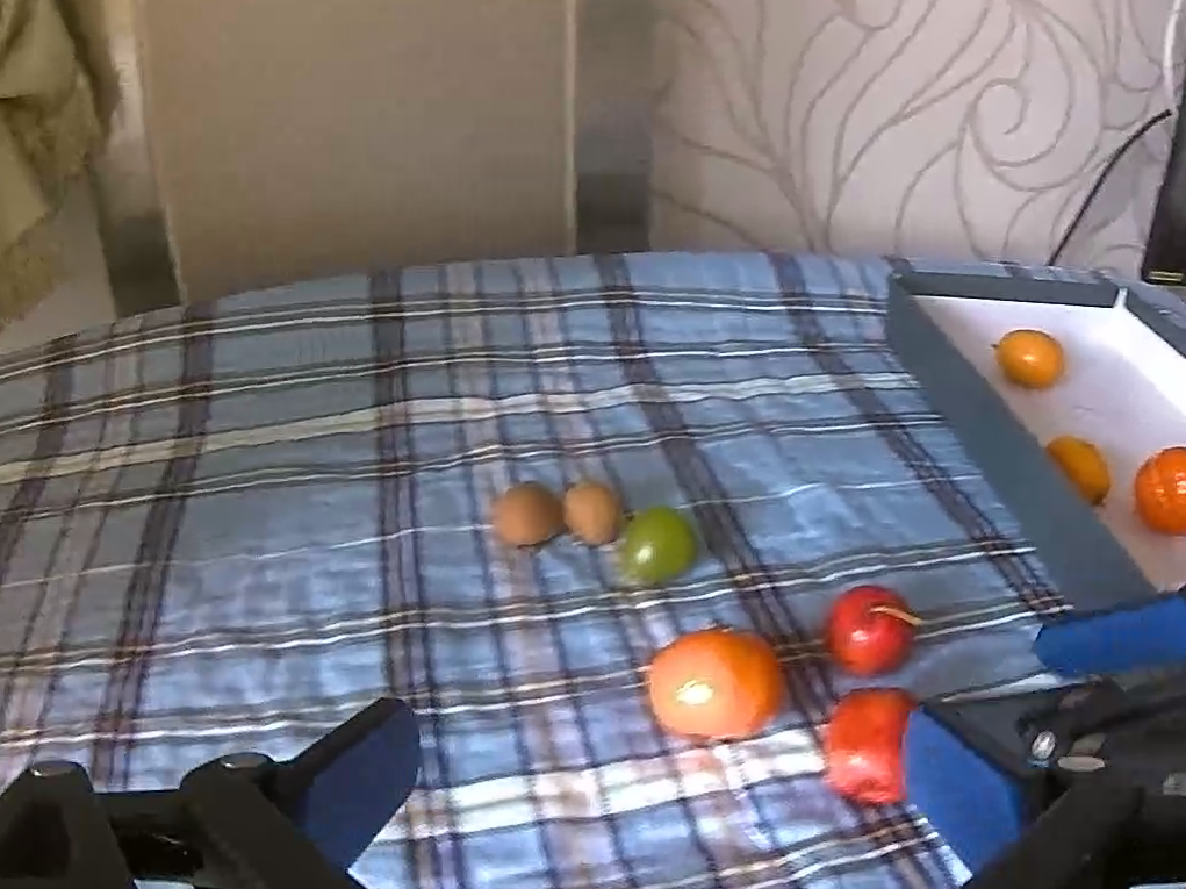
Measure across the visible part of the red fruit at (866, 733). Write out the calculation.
Real size ≈ 3.3 cm
Edges: (860, 804), (871, 689)
Size in pixels = √((871 - 860)² + (804 - 689)²) = 116 px
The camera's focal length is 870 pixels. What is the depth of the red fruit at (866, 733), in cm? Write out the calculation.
Depth = focal length × real size / size in pixels = 870 × 3.3 / 116 = 24.8 cm
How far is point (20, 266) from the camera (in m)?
0.410
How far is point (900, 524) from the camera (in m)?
0.348
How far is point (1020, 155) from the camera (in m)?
0.667
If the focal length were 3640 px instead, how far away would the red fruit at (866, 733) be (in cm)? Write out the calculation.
Depth = focal length × real size / size in pixels = 3640 × 3.3 / 116 = 103.6 cm
